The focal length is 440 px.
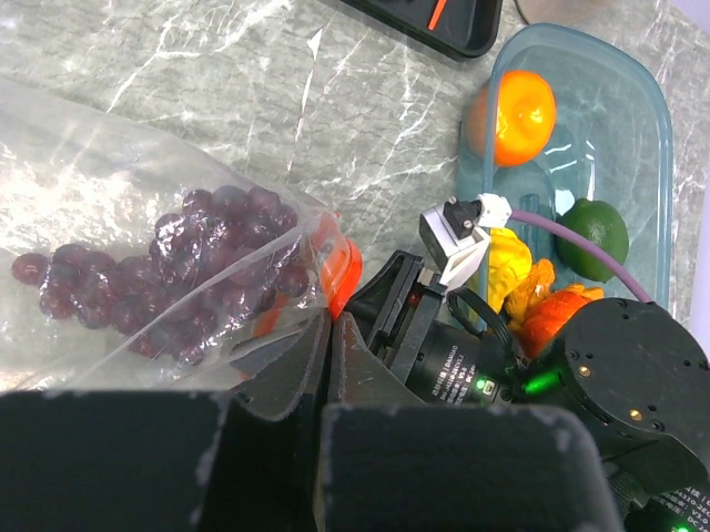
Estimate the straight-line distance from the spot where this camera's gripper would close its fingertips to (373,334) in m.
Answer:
0.084

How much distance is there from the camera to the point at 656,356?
0.550 ft

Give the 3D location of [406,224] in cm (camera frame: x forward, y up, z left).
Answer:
(39.3, 4.0, -4.8)

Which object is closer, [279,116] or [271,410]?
[271,410]

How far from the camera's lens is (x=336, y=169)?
14.28 inches

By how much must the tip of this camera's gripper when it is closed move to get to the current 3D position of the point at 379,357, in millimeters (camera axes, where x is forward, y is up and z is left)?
(85, -30, -20)

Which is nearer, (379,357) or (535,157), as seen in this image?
(379,357)

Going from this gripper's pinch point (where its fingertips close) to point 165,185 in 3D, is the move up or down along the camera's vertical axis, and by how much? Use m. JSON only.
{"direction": "up", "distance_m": 0.076}

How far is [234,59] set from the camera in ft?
1.068

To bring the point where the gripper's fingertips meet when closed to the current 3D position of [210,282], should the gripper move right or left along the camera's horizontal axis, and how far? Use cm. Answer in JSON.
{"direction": "left", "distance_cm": 8.3}

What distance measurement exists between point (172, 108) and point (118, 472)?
1.065ft

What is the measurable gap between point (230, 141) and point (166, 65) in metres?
0.065

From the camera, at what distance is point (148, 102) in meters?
0.299

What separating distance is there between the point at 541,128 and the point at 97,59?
13.80 inches

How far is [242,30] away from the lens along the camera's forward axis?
32.8cm

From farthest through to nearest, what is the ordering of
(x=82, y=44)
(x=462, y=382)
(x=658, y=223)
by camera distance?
(x=658, y=223)
(x=82, y=44)
(x=462, y=382)

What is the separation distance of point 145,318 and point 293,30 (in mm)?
249

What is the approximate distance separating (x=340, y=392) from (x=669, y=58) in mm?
729

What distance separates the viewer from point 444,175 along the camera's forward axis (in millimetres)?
411

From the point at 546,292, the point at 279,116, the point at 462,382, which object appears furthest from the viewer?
the point at 546,292

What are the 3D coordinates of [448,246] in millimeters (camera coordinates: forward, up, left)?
(260, 13, -57)

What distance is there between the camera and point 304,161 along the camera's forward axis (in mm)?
350

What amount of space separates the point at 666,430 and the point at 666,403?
0.40 inches

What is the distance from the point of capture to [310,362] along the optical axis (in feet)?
0.315

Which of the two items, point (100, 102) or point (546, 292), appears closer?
point (100, 102)

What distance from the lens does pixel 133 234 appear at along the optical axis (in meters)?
0.295

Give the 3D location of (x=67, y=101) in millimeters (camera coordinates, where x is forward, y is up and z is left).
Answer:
(278, 109, 185)
